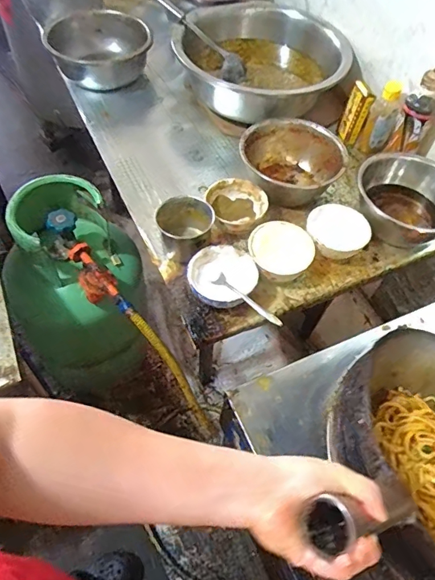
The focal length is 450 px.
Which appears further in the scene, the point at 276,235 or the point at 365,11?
the point at 365,11

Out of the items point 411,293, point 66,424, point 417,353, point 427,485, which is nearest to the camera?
point 66,424

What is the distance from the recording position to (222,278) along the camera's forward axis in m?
0.74

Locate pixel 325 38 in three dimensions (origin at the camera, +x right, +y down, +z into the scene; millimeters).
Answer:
(232, -540, 950)

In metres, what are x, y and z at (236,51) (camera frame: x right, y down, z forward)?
(0.044, -0.565, 1.052)

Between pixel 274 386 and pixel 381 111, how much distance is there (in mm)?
604

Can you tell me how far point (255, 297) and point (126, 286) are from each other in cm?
37.6

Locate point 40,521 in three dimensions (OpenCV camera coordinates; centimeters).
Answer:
(-12.0, 15.7, 31.3)

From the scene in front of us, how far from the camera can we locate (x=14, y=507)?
11.83 inches

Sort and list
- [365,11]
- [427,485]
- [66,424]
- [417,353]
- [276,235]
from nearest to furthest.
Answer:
[66,424]
[427,485]
[417,353]
[276,235]
[365,11]

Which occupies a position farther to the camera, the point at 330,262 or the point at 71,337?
the point at 71,337

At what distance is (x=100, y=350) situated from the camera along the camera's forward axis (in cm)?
109.8

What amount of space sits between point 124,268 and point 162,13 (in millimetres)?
725

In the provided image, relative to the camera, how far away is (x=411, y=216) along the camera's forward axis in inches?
34.31

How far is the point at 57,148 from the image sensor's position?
5.756 ft

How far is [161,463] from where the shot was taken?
33.3 centimetres

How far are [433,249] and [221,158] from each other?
1.527ft

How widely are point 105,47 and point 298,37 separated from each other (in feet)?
1.49

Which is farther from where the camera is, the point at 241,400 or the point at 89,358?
the point at 89,358

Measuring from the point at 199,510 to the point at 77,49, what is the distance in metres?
1.08

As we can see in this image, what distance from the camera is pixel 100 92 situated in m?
1.01

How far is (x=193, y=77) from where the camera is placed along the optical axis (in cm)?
94.6

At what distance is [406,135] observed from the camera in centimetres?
86.5
